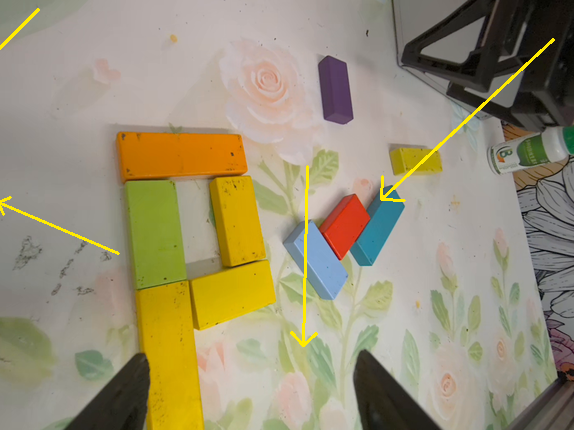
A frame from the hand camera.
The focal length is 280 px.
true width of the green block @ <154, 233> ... 30 mm
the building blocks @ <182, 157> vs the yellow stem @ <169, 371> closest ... the yellow stem
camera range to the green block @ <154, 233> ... 169 mm
